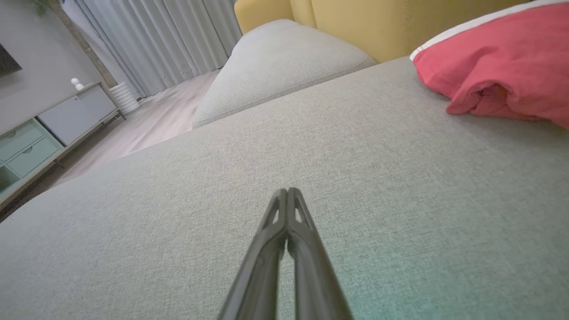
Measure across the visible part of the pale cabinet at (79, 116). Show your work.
Actual span ≈ 32.6 cm
Edge pixels: (68, 99), (88, 129)
Span in the image = √((88 - 68)² + (129 - 99)²) = 36 px
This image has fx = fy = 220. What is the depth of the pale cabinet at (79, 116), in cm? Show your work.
Depth = focal length · actual span / span in the image = 220 · 32.6 / 36 = 199.2 cm
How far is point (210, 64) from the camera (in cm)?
334.9
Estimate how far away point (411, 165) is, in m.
0.183
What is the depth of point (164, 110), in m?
2.372
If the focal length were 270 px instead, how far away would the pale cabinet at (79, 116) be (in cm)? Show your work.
Depth = focal length · actual span / span in the image = 270 · 32.6 / 36 = 244.5 cm
